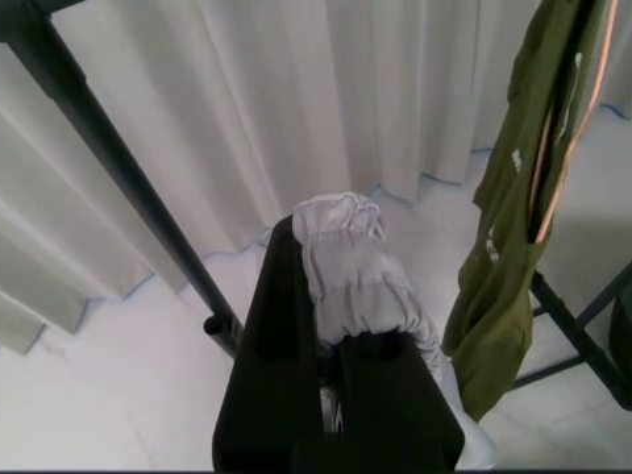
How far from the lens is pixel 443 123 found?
1.32 metres

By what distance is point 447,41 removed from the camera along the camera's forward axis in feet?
3.54

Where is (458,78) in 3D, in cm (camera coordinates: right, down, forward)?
(37.9, -42.7, 118.7)

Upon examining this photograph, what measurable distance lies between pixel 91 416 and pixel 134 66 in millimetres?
1004

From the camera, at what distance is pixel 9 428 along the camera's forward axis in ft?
3.93

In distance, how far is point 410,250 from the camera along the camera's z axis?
138.0 cm

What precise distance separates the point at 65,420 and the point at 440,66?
57.44 inches

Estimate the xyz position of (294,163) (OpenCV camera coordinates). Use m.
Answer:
(-0.063, -0.199, 1.162)

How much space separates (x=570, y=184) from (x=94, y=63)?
1.43 metres

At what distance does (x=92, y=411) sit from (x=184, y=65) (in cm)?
102.4

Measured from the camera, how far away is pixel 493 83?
128.2cm

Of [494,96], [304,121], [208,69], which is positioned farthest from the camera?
[494,96]

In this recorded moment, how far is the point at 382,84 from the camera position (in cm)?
111.4

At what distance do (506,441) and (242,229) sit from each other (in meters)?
0.90

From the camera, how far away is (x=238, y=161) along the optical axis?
1.11m

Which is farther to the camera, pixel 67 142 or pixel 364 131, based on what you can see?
pixel 364 131

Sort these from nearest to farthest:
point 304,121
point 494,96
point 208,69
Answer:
point 208,69
point 304,121
point 494,96

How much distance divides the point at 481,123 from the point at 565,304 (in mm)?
597

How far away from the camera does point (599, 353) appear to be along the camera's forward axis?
1121 mm

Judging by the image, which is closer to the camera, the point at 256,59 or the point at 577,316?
the point at 256,59

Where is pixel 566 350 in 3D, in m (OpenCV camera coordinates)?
(0.643, 0.295, 1.165)

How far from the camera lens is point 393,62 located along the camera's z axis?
1066 mm

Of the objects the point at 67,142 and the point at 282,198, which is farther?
the point at 282,198
